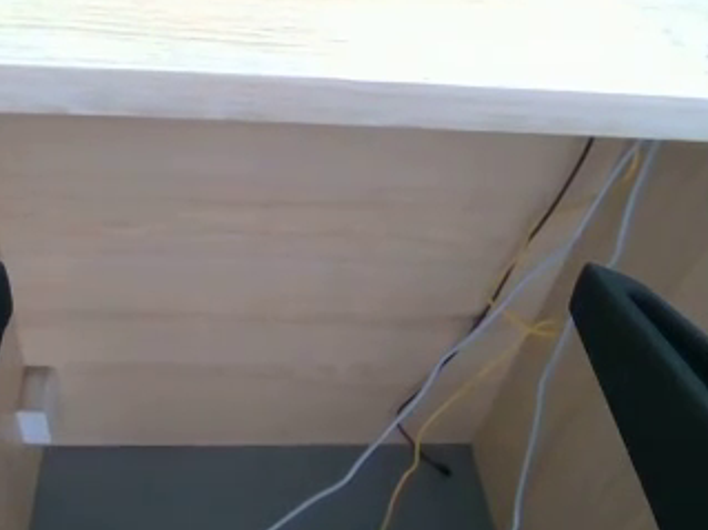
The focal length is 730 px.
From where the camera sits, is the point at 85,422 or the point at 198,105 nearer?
the point at 198,105

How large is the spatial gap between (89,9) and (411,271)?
0.768 meters

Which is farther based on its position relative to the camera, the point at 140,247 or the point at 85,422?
the point at 85,422

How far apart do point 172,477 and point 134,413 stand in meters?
0.119

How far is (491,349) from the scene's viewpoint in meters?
1.125

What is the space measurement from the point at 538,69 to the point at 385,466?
3.369ft

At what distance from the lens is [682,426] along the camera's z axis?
0.108 meters

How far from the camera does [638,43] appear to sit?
0.938ft

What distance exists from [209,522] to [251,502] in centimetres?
7.4

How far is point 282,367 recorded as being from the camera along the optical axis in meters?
1.088

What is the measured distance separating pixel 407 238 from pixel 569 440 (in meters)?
0.352

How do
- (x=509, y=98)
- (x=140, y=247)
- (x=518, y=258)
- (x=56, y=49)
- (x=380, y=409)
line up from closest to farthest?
(x=56, y=49)
(x=509, y=98)
(x=140, y=247)
(x=518, y=258)
(x=380, y=409)

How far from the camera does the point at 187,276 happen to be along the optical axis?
0.932 meters

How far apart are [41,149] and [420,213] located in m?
0.452

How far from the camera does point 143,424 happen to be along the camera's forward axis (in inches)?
44.58

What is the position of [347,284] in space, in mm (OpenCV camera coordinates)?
(-13, 28, 994)

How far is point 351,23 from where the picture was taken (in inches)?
10.54

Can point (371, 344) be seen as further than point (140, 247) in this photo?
Yes

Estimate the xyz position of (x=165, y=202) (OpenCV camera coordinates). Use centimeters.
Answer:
(-22.3, -7.3, 84.8)

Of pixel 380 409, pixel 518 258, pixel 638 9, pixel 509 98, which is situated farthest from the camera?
pixel 380 409

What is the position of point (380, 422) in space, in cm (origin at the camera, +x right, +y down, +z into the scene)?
(3.9, 26.2, 122.2)

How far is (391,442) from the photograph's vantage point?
1.253m

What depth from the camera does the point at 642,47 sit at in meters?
0.284
